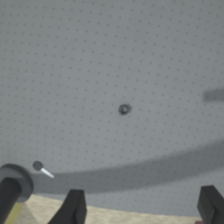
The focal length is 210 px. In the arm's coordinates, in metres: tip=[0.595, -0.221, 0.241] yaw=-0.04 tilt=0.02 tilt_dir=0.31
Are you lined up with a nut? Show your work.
Nut: at (123, 106)
Where the gripper would land: (129, 105)
Offset right in the picture ~ -0.010 m
Offset up in the picture ~ 0.001 m
Picture right, in the arm's axes = (cos(yaw), sin(yaw)) = (cos(-0.04), sin(-0.04)) = (0.999, -0.040)
Picture up, in the arm's axes = (-sin(yaw), cos(yaw)) = (0.040, 0.999)
Move = offset right * picture right + offset up * picture up = -0.010 * (0.999, -0.040) + 0.001 * (0.040, 0.999) = (-0.010, 0.001) m
Target = tip + move = (0.595, -0.221) + (-0.010, 0.001) = (0.585, -0.220) m
Distance to move = sqrt((-0.010)**2 + 0.001**2) = 0.010 m
Lined up (within 0.02 m)? 0.010 < 0.02, so yes
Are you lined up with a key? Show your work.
Key: at (40, 167)
Where the gripper would land: (129, 105)
Offset right in the picture ~ -0.175 m
Offset up in the picture ~ -0.119 m
Picture right, in the arm's axes = (cos(yaw), sin(yaw)) = (cos(-0.04), sin(-0.04)) = (0.999, -0.040)
Picture up, in the arm's axes = (-sin(yaw), cos(yaw)) = (0.040, 0.999)
Move = offset right * picture right + offset up * picture up = -0.175 * (0.999, -0.040) + (-0.119) * (0.040, 0.999) = (-0.180, -0.112) m
Target = tip + move = (0.595, -0.221) + (-0.180, -0.112) = (0.415, -0.333) m
Distance to move = sqrt((-0.180)**2 + (-0.112)**2) = 0.212 m
Lined up (within 0.02 m)? 0.212 >= 0.02, so no
